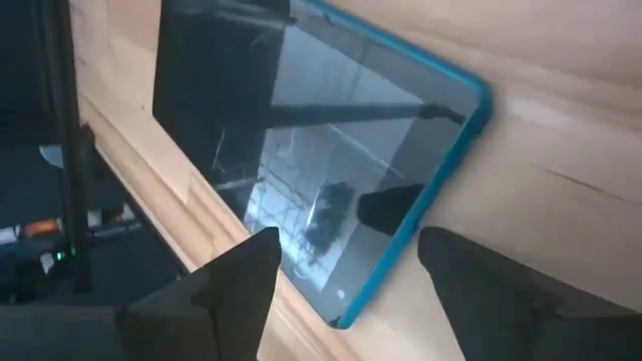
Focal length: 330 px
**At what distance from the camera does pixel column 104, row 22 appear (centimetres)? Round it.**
Its depth is about 28 centimetres.

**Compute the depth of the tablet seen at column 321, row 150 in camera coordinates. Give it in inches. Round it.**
5 inches or so.

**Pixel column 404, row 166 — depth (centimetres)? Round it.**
It's 11 centimetres away.

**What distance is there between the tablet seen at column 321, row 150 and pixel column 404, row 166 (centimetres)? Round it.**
Roughly 4 centimetres in a straight line.

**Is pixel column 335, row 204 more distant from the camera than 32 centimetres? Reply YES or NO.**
NO

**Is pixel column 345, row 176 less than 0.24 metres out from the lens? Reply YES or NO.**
YES

